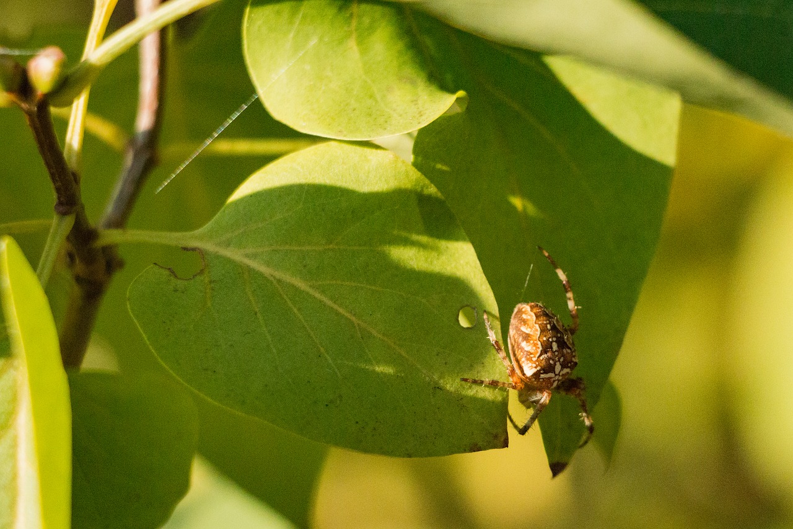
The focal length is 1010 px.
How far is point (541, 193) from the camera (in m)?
0.149
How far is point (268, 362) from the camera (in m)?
0.125
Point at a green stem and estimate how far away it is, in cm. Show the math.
Position in the image: (145, 237)
Opposite edges: (98, 237), (196, 239)
Size in pixels = sqrt((196 - 98)**2 + (239 - 237)**2) = 98 px
Actual size ~ 1.3 cm
Distance from the camera = focal length * actual size / size in pixels = 1010 * 1.3 / 98 = 13.4 cm
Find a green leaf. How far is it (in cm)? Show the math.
Position in the image: (552, 192)
Opposite edges: (512, 49), (569, 459)
Size in pixels = sqrt((569 - 512)**2 + (459 - 49)**2) = 414 px
Actual size ~ 6.1 cm
Distance from the camera = focal length * actual size / size in pixels = 1010 * 6.1 / 414 = 14.9 cm
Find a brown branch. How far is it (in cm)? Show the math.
Position in the image: (77, 238)
Opposite edges: (39, 93), (79, 364)
Size in pixels = sqrt((79 - 39)**2 + (364 - 93)**2) = 274 px
Actual size ~ 3.9 cm
Distance from the camera = focal length * actual size / size in pixels = 1010 * 3.9 / 274 = 14.4 cm
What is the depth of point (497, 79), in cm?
14.9
